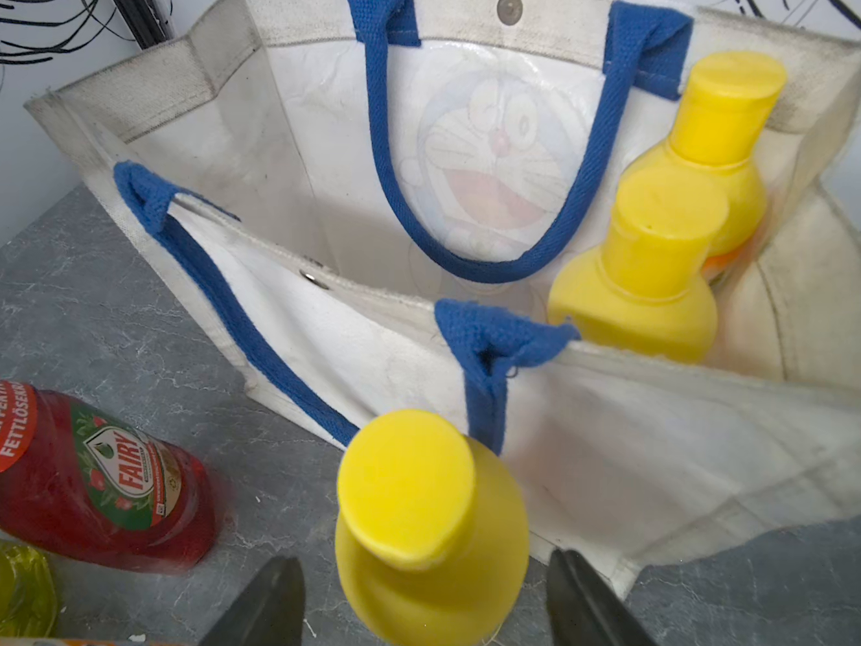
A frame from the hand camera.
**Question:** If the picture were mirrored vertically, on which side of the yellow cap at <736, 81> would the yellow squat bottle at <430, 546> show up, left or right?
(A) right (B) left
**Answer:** B

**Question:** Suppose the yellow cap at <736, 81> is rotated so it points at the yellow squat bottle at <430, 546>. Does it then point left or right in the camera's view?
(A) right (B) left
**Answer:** B

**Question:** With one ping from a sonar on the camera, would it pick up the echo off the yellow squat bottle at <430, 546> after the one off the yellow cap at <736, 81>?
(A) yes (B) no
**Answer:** B

